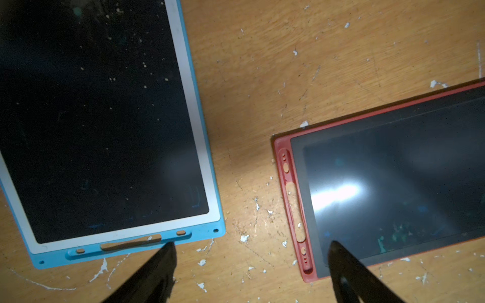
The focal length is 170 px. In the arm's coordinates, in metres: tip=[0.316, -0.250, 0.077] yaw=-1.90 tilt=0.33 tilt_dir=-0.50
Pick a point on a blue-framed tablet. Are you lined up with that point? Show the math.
Blue-framed tablet: at (106, 167)
Where the gripper would land: (243, 200)
Gap right in the image ≈ -0.119 m
Gap up in the image ≈ 0.031 m
Image right, in the arm's axes = (cos(yaw), sin(yaw)) = (cos(-1.90), sin(-1.90)) = (-0.323, -0.946)
Image up, in the arm's axes = (-sin(yaw), cos(yaw)) = (0.946, -0.323)
Move = gap right × image right + gap up × image up = -0.119 × (-0.323, -0.946) + 0.031 × (0.946, -0.323) = (0.068, 0.103) m
New position = tip + move = (0.316, -0.250) + (0.068, 0.103) = (0.384, -0.147) m
Distance to move = √(0.068² + 0.103²) = 0.123 m
Lined up (within 0.02 m)? 0.123 ≥ 0.02, so no
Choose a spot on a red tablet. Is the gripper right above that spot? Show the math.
Red tablet: at (383, 173)
Where the gripper would land: (243, 200)
Gap right in the image ≈ 0.127 m
Gap up in the image ≈ 0.023 m
Image right, in the arm's axes = (cos(yaw), sin(yaw)) = (cos(-1.90), sin(-1.90)) = (-0.323, -0.946)
Image up, in the arm's axes = (-sin(yaw), cos(yaw)) = (0.946, -0.323)
Move = gap right × image right + gap up × image up = 0.127 × (-0.323, -0.946) + 0.023 × (0.946, -0.323) = (-0.019, -0.128) m
New position = tip + move = (0.316, -0.250) + (-0.019, -0.128) = (0.297, -0.378) m
Distance to move = √((-0.019)² + (-0.128)²) = 0.129 m
Lined up (within 0.02 m)? 0.129 ≥ 0.02, so no
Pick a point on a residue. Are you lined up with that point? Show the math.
Residue: at (105, 263)
Where the gripper would land: (243, 200)
Gap right in the image ≈ -0.136 m
Gap up in the image ≈ -0.061 m
Image right, in the arm's axes = (cos(yaw), sin(yaw)) = (cos(-1.90), sin(-1.90)) = (-0.323, -0.946)
Image up, in the arm's axes = (-sin(yaw), cos(yaw)) = (0.946, -0.323)
Move = gap right × image right + gap up × image up = -0.136 × (-0.323, -0.946) + (-0.061) × (0.946, -0.323) = (-0.014, 0.148) m
New position = tip + move = (0.316, -0.250) + (-0.014, 0.148) = (0.302, -0.102) m
Distance to move = √((-0.014)² + 0.148²) = 0.149 m
Lined up (within 0.02 m)? 0.149 ≥ 0.02, so no
